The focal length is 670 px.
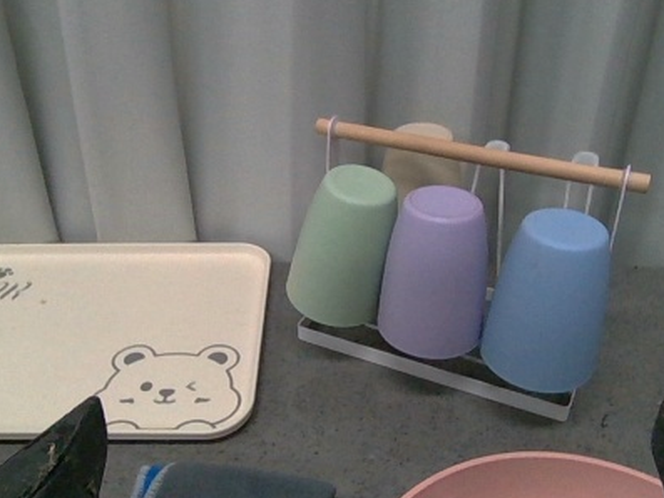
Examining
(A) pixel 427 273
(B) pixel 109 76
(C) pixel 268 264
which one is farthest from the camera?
(C) pixel 268 264

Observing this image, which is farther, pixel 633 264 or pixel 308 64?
pixel 633 264

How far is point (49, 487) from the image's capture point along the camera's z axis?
0.080m

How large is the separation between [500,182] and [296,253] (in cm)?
17.0

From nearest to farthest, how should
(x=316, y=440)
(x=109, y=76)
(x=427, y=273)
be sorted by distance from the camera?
1. (x=427, y=273)
2. (x=316, y=440)
3. (x=109, y=76)

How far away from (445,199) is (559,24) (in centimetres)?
26.7

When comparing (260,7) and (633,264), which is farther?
(633,264)

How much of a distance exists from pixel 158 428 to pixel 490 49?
420 mm

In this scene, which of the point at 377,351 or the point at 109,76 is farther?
the point at 109,76

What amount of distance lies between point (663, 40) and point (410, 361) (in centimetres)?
38.6

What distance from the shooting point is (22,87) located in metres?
0.617

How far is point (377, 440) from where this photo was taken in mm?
473

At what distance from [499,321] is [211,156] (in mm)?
336

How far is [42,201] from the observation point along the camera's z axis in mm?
668

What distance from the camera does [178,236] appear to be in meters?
0.689

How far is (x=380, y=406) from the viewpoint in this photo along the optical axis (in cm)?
50.2

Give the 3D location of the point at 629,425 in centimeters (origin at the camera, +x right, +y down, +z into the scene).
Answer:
(21.8, 12.9, 48.9)

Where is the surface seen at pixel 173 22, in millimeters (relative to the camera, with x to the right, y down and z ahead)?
(-140, -199, 585)

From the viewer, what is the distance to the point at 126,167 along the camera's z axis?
63.3 cm

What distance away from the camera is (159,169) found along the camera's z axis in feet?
2.092

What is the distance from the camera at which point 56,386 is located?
1.685ft

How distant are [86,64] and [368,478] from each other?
41.2 cm

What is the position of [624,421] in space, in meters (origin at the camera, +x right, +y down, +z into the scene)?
(0.216, 0.128, 0.492)
